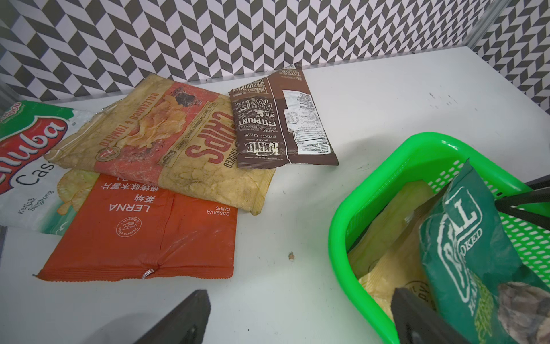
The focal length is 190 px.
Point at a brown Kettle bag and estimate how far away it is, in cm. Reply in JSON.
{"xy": [283, 125], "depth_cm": 33.1}
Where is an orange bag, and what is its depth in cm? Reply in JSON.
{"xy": [142, 238], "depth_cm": 23.1}
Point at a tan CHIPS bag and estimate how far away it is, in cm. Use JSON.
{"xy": [166, 142], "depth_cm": 28.2}
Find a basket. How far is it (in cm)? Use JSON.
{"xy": [357, 202], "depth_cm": 21.5}
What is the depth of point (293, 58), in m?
0.453
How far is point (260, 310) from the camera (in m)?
0.235
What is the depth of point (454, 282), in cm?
17.8
